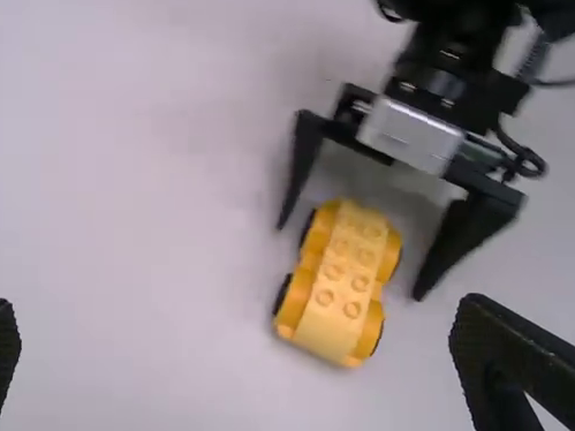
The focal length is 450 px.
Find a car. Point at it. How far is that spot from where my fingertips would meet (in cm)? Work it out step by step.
Where the fingertips would meet: pixel (236, 322), depth ≈ 9.5 cm
Car: pixel (337, 276), depth ≈ 25.4 cm
Ahead = object depth - fingertip depth = 25.4 - 9.5 = 15.9 cm
Right of the fingertips ≈ 5.7 cm
Down from the fingertips ≈ 3.2 cm
Total distance = √(ahead² + right² + down²) = √(15.9² + 5.7² + 3.2²) = 17.2 cm
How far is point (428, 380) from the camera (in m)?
0.27
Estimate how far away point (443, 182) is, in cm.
34.1
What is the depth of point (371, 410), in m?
0.26
